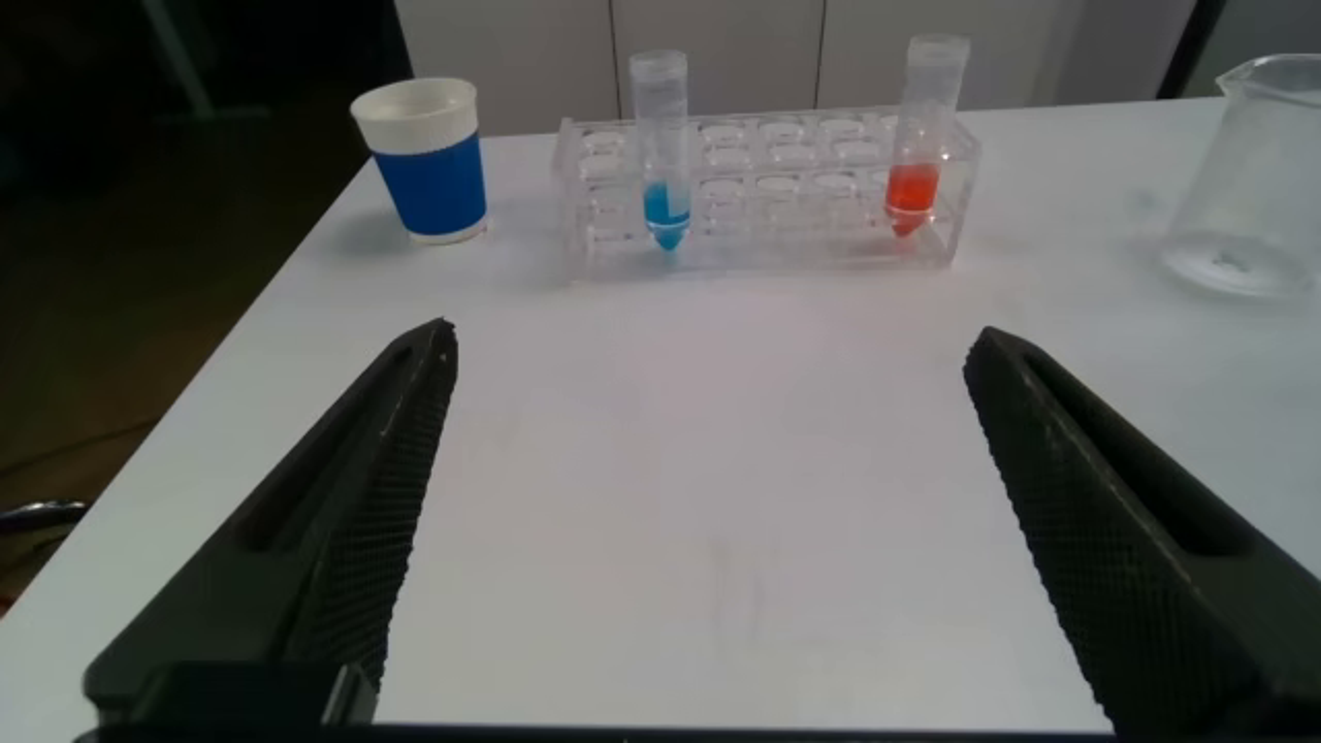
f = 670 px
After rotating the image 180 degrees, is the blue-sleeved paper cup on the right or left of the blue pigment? Right.
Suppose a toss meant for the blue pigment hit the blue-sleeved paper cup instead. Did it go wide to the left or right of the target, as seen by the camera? Left.
